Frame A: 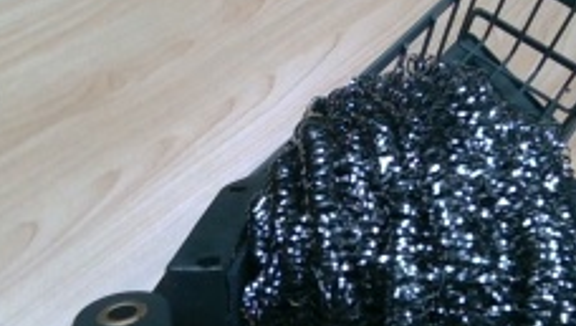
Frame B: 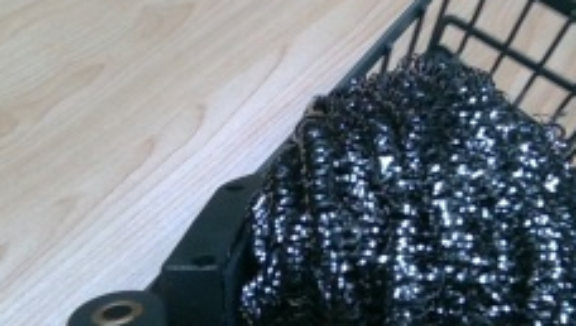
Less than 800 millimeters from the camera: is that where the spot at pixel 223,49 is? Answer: Yes
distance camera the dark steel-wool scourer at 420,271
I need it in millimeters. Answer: 70
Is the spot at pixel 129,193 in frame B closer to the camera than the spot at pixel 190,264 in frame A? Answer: No
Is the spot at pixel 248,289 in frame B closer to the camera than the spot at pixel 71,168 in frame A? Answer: Yes
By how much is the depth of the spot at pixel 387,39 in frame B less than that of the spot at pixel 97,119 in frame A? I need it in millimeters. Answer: 143
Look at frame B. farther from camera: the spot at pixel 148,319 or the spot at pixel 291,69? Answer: spot at pixel 291,69
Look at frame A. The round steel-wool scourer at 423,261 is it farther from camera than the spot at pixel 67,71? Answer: No
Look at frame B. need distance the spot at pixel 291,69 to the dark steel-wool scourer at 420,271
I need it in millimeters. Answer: 268
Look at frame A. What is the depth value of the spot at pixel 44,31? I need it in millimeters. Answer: 387
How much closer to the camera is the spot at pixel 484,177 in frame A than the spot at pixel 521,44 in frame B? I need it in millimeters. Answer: 272
